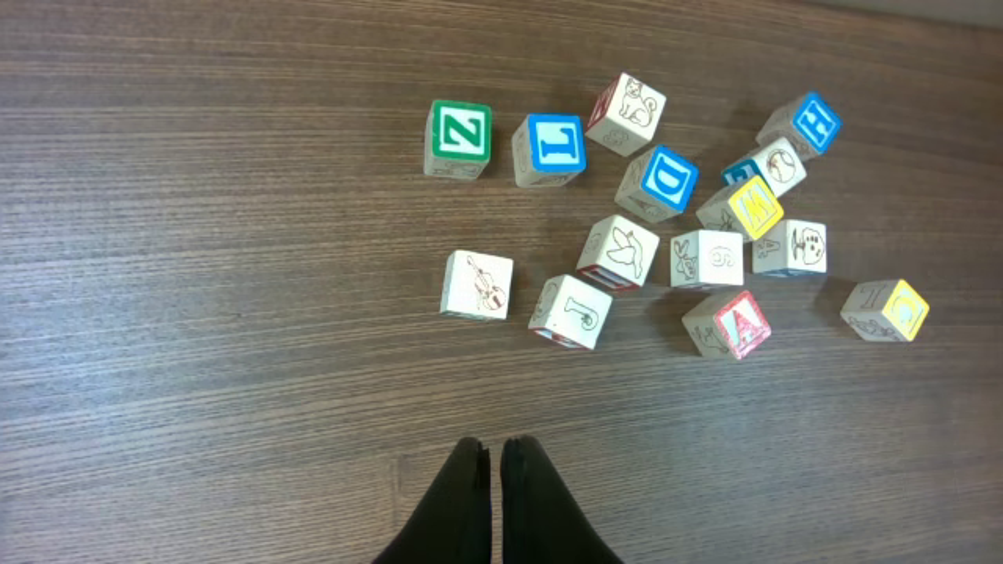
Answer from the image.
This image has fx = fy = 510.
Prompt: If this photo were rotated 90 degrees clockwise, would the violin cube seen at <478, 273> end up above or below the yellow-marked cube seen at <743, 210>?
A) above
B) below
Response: A

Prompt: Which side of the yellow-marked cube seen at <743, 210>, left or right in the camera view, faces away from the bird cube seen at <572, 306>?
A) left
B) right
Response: B

